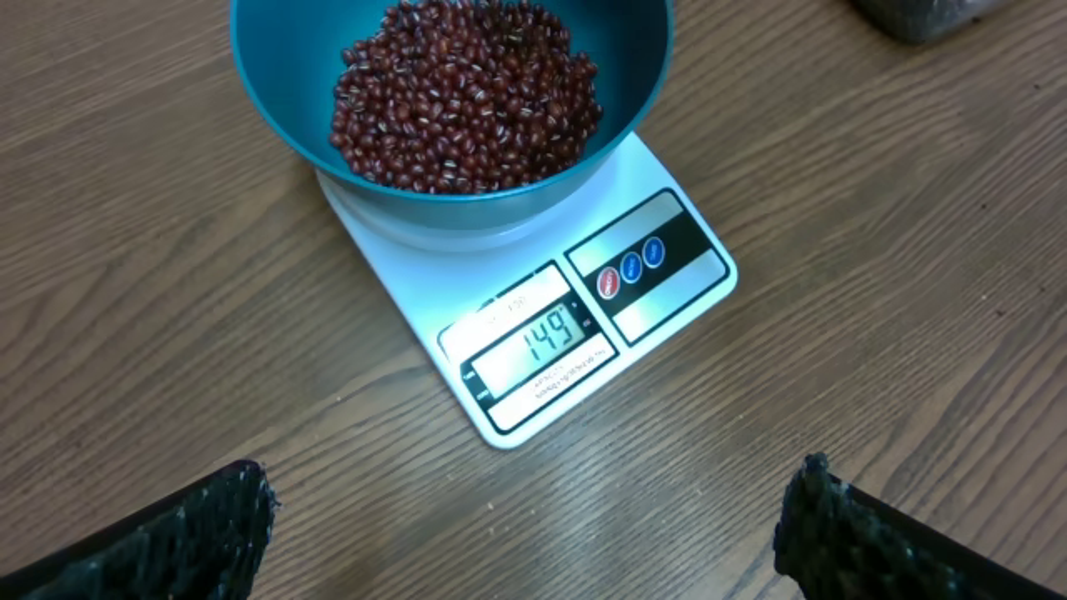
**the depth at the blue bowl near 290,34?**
22.6 centimetres

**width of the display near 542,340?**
2.1 centimetres

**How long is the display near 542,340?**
5.1 centimetres

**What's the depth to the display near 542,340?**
25.4 centimetres

